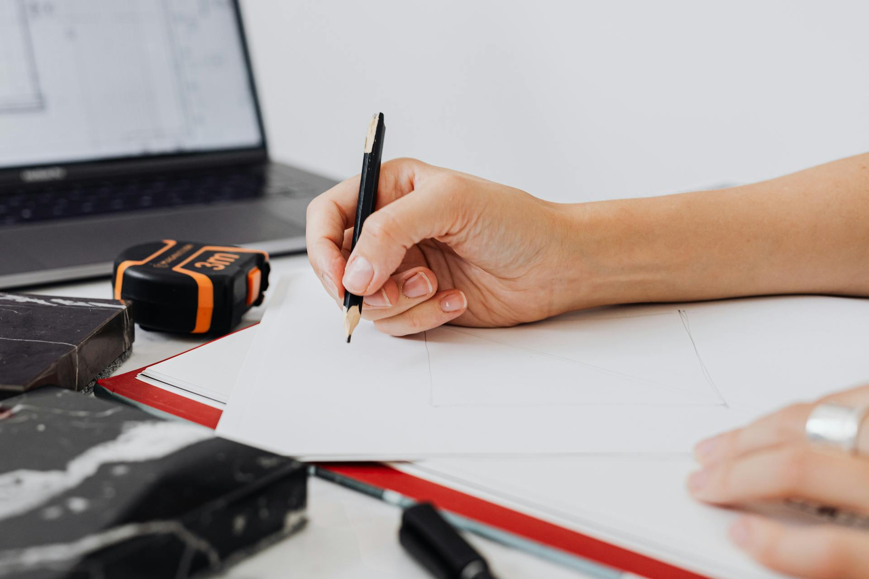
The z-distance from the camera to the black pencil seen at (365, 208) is 418 mm.
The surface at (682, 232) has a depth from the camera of 465 mm.
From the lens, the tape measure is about 431 mm away.
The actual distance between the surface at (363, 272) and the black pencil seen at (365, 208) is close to 28 mm.
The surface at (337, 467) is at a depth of 343 mm.
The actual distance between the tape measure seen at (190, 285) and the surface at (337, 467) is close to 129 mm.
